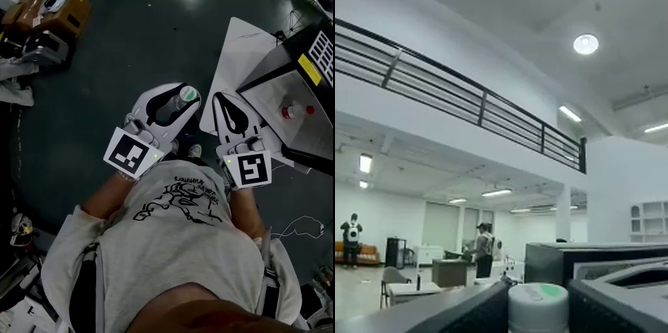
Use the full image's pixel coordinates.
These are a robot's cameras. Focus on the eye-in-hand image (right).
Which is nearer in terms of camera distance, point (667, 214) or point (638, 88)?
point (667, 214)

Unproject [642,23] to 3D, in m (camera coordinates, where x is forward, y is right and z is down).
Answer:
(3.469, 3.085, -3.462)

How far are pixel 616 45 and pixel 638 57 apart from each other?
30.07 inches

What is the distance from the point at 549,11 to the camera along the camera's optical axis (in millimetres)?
3865

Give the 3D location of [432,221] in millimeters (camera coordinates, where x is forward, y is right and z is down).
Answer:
(6546, -2326, 1811)

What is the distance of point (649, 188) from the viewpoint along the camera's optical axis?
343.7 centimetres

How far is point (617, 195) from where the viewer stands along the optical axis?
3977 millimetres

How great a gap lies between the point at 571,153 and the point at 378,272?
672.8 cm

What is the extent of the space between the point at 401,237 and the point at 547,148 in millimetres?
5543

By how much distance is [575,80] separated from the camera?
543.2 cm

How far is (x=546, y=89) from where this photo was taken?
510.2cm

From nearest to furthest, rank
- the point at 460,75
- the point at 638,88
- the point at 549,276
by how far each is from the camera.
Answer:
1. the point at 549,276
2. the point at 460,75
3. the point at 638,88

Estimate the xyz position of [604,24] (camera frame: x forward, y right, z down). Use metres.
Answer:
(3.830, 2.267, -3.414)

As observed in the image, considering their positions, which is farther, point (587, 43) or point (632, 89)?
point (632, 89)

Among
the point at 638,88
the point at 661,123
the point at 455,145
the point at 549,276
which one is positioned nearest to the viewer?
the point at 549,276

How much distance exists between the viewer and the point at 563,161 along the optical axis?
4855mm

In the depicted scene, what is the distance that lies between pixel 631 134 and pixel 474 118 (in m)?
6.85

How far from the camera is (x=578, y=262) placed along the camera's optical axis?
0.34m

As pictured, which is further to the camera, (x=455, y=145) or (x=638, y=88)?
(x=638, y=88)

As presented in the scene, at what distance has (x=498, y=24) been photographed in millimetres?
3659

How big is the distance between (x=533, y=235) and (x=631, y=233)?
193.60 inches

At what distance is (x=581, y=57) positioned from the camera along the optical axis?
4.88 meters

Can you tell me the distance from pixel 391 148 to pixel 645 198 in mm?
4971
